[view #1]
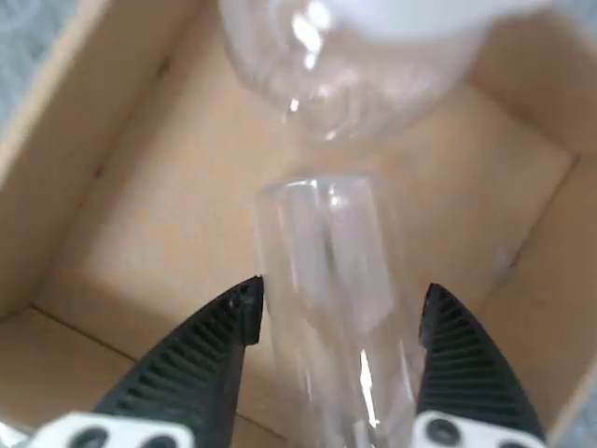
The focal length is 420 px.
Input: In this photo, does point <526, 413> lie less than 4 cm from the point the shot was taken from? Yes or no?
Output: no
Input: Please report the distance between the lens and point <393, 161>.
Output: 19.3 cm
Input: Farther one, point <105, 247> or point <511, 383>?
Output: point <105, 247>
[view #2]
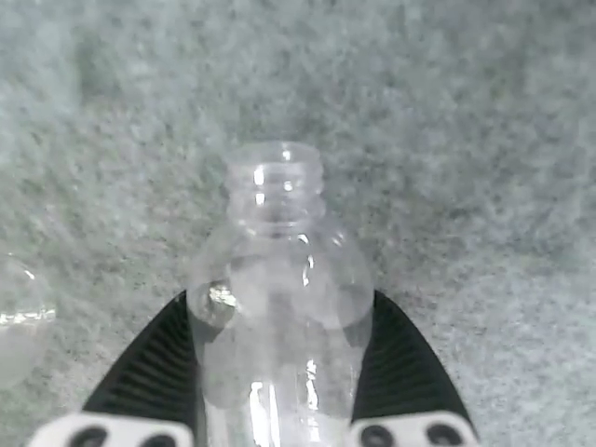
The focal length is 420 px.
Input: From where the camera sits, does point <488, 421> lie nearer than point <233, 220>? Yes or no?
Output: no
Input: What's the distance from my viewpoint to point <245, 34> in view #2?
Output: 9.2 cm
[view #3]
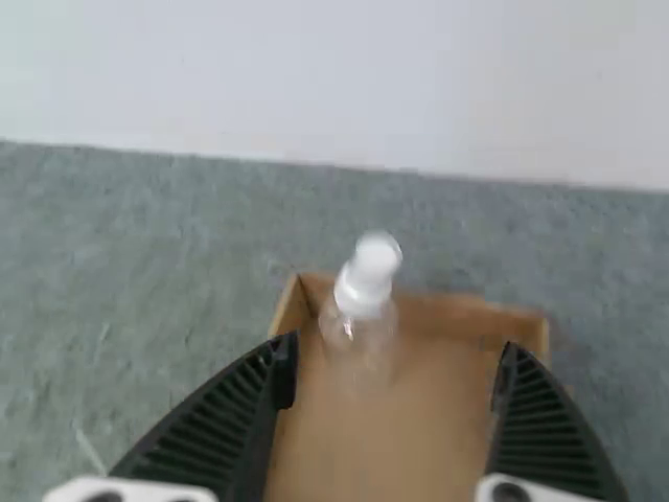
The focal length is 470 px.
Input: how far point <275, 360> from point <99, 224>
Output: 40.7 cm
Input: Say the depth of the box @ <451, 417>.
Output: 34.8 cm
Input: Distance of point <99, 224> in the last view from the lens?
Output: 45.1 cm
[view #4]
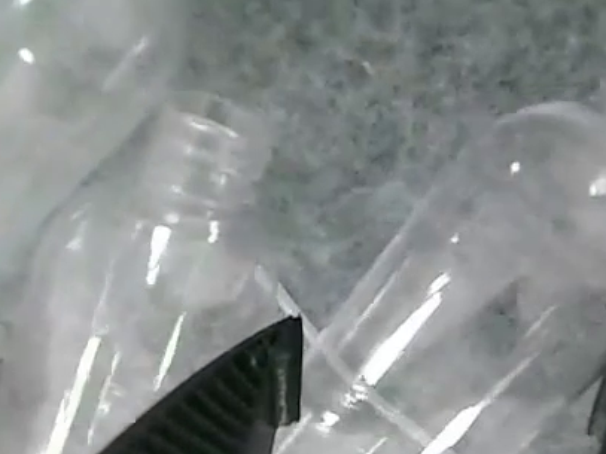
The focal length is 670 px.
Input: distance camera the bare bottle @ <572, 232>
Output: 13.2 cm
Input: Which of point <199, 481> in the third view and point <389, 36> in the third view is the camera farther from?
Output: point <389, 36> in the third view
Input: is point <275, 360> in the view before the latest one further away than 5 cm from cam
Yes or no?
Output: yes
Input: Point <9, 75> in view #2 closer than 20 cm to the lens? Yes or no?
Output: yes
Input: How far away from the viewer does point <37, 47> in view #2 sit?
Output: 9.8 cm
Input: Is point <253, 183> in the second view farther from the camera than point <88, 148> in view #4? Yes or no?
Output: no
